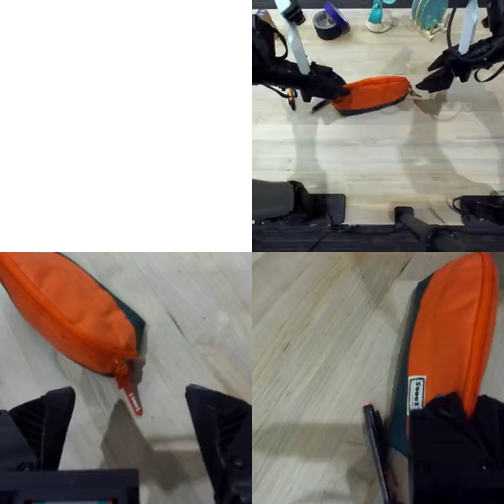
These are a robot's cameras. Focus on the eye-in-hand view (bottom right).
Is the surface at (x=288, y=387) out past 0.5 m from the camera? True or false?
false
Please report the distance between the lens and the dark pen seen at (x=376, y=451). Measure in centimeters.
24.9
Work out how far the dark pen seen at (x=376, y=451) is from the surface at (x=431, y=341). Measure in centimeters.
11.8
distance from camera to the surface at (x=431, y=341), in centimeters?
22.0
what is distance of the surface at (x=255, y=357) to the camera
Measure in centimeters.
26.8
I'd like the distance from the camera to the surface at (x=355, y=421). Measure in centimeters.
26.4
